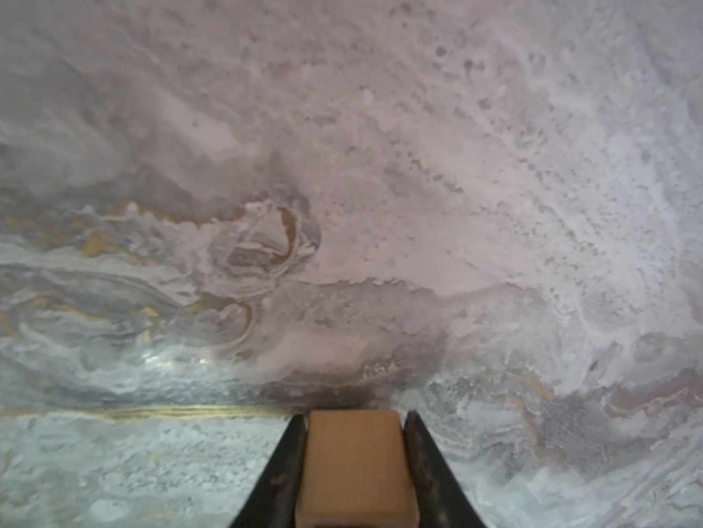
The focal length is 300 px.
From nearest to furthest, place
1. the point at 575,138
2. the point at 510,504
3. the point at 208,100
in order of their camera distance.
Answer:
the point at 208,100, the point at 575,138, the point at 510,504

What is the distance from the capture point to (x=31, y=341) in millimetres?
75

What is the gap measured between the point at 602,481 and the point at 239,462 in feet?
0.608

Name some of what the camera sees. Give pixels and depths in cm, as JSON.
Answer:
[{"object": "letter block", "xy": [356, 467], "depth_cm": 8.0}]

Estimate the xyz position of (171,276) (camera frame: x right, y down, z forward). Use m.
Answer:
(-0.046, 0.003, 0.077)

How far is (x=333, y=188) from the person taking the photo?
0.255 ft

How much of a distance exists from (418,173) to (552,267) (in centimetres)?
6.0

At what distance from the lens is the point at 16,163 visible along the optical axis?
2.48 inches

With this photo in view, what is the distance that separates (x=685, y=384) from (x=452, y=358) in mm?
134

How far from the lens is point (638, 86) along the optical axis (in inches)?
3.38

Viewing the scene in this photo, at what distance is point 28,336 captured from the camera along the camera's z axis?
75 millimetres

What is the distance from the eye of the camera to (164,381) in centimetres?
8.6

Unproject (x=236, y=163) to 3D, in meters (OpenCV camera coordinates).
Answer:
(-0.027, -0.023, 0.071)

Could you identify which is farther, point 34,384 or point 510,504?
point 510,504

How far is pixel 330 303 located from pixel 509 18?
0.084 metres

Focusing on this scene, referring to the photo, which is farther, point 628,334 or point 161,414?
point 628,334

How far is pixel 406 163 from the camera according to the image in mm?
79

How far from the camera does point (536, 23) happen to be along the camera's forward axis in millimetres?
74
